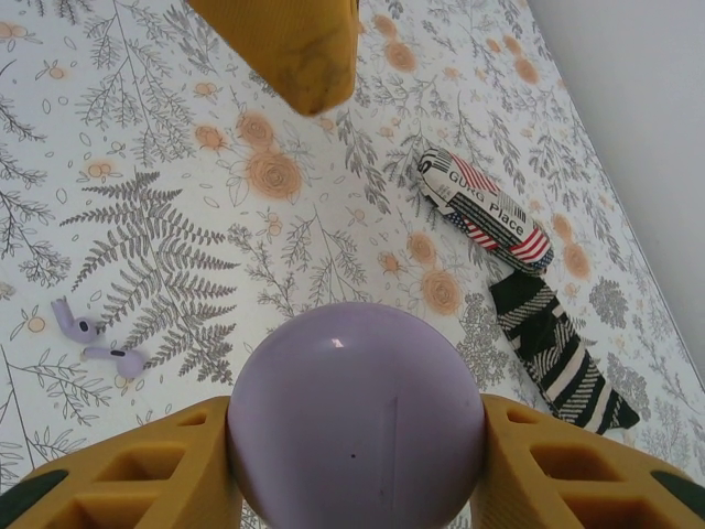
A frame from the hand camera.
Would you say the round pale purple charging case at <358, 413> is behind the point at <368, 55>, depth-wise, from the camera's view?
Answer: nope
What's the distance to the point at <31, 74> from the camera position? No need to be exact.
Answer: 29 centimetres
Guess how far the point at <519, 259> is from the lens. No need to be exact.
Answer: 41 centimetres
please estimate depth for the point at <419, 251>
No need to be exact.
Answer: 39 centimetres
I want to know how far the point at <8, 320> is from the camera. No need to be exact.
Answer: 24 centimetres
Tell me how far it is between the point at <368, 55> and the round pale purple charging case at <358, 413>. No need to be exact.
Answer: 44 centimetres
